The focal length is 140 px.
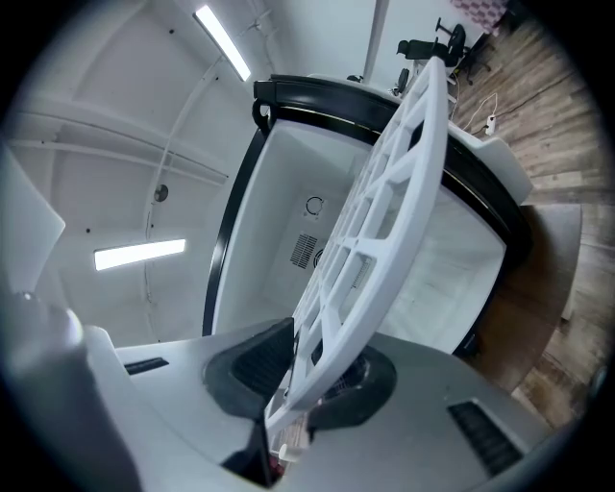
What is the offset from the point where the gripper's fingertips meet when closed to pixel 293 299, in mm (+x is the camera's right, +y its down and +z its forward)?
(-28, 94, 282)

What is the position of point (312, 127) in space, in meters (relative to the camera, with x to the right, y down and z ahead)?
(0.008, -0.143, 0.145)

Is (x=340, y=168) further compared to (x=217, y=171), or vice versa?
(x=217, y=171)

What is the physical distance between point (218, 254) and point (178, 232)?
2.803m

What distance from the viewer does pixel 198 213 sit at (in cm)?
233.3

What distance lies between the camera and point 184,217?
2042mm

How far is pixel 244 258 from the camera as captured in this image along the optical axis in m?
0.219

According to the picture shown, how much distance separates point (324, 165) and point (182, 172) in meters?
2.490

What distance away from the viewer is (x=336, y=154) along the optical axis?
17.2 centimetres

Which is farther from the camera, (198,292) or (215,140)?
(198,292)

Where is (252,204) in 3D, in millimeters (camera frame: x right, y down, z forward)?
(-72, -56, 182)

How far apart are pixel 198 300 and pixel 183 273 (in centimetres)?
94.6

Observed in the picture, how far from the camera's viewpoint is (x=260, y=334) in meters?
0.075

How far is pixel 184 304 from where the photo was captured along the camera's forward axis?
258.2 centimetres

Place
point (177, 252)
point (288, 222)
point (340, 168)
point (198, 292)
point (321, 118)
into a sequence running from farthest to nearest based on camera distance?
point (198, 292), point (177, 252), point (288, 222), point (340, 168), point (321, 118)

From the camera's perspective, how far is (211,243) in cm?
268.4

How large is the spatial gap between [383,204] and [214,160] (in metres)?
3.020

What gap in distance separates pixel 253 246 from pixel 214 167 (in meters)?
2.881

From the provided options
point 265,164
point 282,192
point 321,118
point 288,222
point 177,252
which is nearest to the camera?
point 321,118

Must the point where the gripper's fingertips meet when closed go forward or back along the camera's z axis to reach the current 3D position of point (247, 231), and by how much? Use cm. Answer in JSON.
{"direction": "forward", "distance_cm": 9.1}

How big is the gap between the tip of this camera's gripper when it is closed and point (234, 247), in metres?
0.128

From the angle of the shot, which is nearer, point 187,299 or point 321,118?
point 321,118

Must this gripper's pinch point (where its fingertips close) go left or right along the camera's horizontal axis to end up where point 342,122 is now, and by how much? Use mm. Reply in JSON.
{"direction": "right", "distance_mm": 48}

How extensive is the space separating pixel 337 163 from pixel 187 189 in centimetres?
274.7

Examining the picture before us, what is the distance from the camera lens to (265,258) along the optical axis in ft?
1.023

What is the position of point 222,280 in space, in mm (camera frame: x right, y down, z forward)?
(-119, 48, 186)

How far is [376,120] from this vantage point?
113 mm
